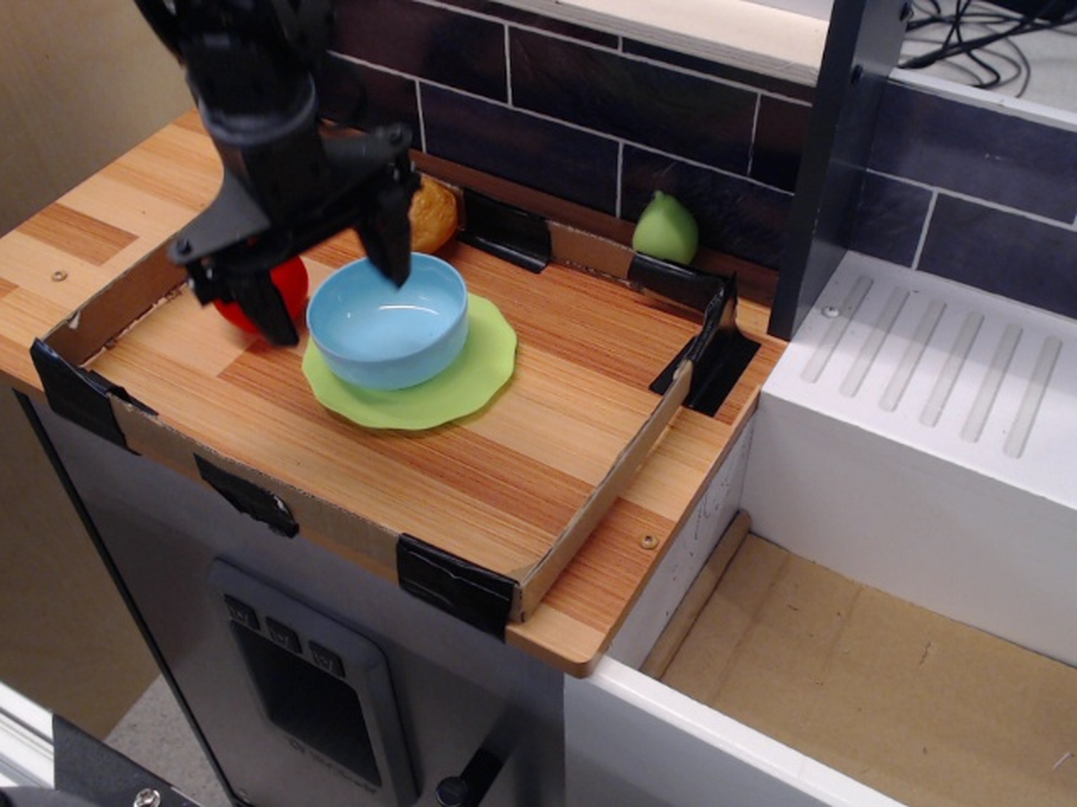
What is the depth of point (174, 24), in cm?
32.5
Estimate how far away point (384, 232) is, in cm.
40.8
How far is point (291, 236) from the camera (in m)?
0.40
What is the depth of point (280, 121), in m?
0.34
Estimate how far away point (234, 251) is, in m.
0.39
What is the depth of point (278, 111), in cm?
33.6
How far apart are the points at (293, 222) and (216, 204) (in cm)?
3.1
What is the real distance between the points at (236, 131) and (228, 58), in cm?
2.6
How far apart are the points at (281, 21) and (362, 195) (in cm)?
10.4
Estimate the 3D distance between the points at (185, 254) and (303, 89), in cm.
7.5
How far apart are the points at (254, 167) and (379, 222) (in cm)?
6.2
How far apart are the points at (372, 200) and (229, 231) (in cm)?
5.8
